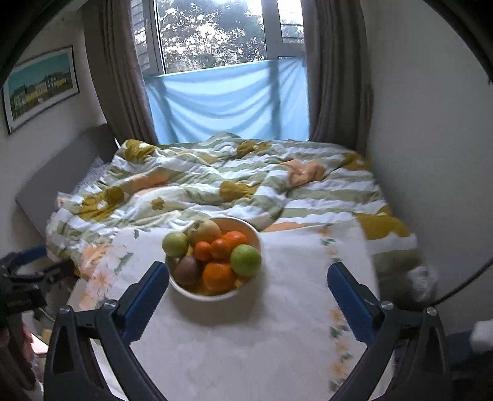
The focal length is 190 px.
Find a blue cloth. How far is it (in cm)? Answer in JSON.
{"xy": [259, 99], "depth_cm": 128.7}
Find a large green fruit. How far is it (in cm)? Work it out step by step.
Location: (245, 258)
Edge pixels: (230, 258), (261, 262)
Apparent size = √((261 − 230)² + (262 − 258)²) = 31 px
True size ≈ 5.1 cm
Depth = focal length × true size / apparent size = 190 × 5.1 / 31 = 31.3 cm
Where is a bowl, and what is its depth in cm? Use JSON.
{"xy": [226, 224], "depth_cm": 43.0}
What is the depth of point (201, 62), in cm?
111.0
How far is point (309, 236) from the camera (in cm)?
41.1
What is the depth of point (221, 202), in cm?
81.3
